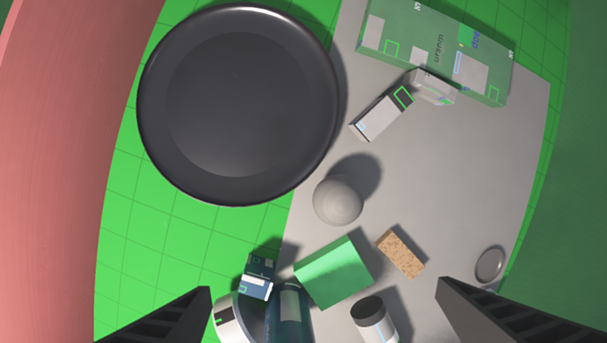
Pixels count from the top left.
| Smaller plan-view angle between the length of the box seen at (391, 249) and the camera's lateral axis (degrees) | 46 |
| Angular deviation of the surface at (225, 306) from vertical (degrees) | 20 |
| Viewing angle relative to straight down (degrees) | 8 |
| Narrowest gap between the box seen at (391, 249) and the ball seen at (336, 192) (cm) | 5.5 |
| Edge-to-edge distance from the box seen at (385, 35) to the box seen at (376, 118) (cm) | 2.9 |
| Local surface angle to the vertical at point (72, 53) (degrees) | 0 |
